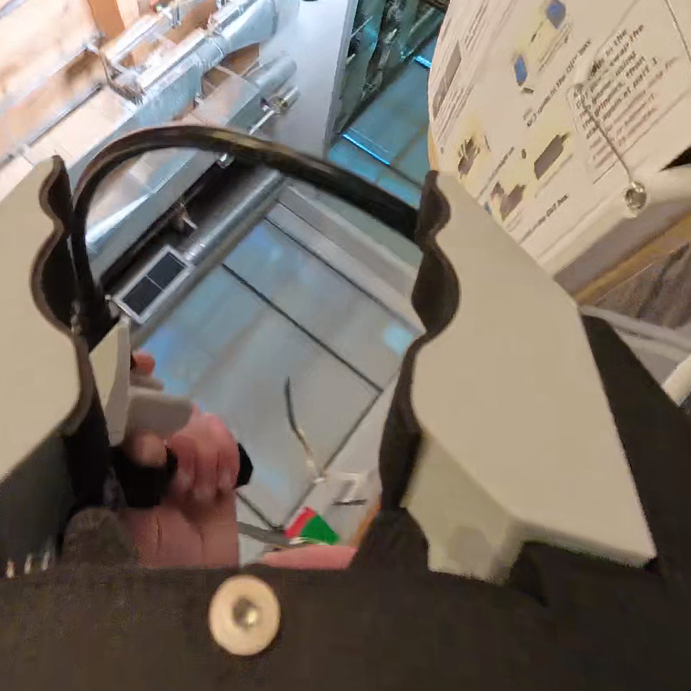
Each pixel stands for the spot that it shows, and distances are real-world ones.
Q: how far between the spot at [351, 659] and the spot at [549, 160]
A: It comes to 35.4 centimeters.
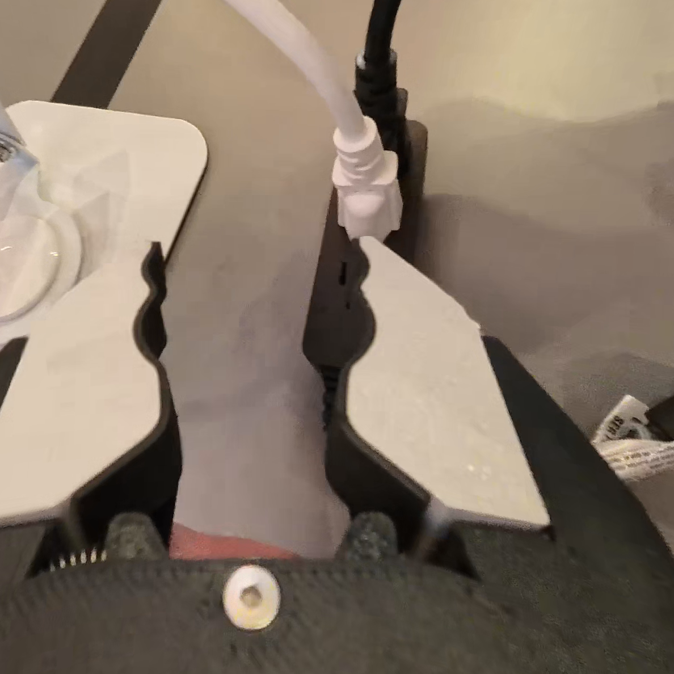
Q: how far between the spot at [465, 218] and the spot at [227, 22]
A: It comes to 19.8 centimeters.
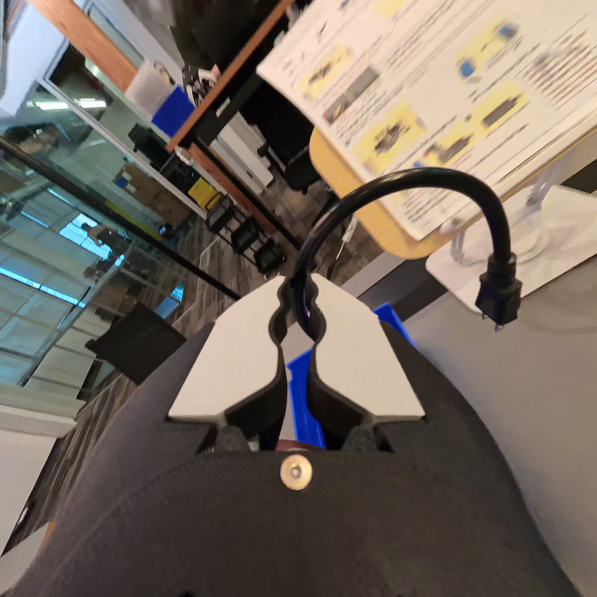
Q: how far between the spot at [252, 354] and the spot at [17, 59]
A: It comes to 430.5 centimeters.
